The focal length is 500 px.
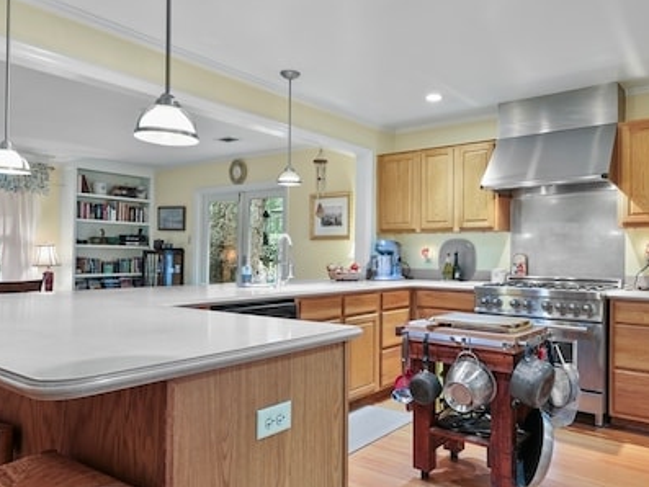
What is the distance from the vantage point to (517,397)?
204 cm

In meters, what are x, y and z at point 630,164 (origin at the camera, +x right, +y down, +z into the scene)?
(2.25, -0.58, 3.46)

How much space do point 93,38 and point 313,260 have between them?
10.7 ft

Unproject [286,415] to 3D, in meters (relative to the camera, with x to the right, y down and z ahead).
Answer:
(-0.10, 0.47, 1.36)

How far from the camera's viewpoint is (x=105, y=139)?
6.07 m

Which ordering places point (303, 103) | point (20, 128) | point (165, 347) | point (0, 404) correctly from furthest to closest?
1. point (20, 128)
2. point (303, 103)
3. point (0, 404)
4. point (165, 347)

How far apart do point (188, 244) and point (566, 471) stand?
584 cm

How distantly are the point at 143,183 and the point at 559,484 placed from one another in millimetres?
6942

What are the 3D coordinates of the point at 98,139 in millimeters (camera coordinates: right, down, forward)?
(-2517, -1168, 6079)

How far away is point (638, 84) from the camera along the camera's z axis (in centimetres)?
353

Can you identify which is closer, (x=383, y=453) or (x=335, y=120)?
(x=383, y=453)

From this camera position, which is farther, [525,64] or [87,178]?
[87,178]

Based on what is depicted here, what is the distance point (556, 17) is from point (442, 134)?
2147mm

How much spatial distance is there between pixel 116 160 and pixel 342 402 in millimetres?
6632

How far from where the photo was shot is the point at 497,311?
3.57 m

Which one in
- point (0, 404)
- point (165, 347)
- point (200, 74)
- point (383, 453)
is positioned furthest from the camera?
point (200, 74)

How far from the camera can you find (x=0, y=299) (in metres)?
2.55

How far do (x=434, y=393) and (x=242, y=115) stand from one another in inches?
97.9

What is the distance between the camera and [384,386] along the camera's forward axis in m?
3.90

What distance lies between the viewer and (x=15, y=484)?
44.0 inches

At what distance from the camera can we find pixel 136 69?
3.19 meters

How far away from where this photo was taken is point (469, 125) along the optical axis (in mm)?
4579

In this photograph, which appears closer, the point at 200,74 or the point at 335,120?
the point at 200,74
